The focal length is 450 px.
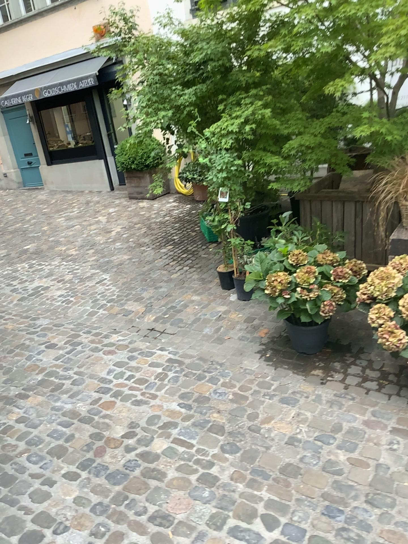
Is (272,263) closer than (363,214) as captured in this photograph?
Yes

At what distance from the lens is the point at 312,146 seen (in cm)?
367

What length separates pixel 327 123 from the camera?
3816 mm

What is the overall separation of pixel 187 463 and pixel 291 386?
814mm

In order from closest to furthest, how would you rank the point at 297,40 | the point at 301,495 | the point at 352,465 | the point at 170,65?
the point at 301,495
the point at 352,465
the point at 297,40
the point at 170,65

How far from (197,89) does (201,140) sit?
49 cm

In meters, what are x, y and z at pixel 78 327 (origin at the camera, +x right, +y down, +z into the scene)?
(-1.03, 0.51, 3.76)

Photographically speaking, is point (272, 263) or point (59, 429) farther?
point (272, 263)

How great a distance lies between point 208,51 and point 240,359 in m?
2.53

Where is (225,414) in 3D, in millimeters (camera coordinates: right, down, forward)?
(121, 809, 2473)

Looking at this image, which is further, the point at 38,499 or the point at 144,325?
the point at 144,325

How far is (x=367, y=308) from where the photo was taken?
2.84 meters

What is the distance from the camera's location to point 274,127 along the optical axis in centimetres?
371

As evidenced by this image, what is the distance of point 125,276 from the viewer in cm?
478

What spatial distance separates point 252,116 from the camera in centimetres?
368

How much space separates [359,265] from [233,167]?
1.38 m

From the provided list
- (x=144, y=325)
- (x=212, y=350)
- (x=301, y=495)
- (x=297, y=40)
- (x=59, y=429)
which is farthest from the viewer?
(x=144, y=325)

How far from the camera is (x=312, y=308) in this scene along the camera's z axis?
2797 millimetres

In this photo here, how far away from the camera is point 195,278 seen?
4.50m

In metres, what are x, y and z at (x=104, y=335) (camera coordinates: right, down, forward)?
(-0.78, 0.55, 3.56)

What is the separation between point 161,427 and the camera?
7.99ft

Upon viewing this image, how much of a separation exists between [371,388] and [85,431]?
5.30 ft

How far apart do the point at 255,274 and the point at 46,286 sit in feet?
9.11
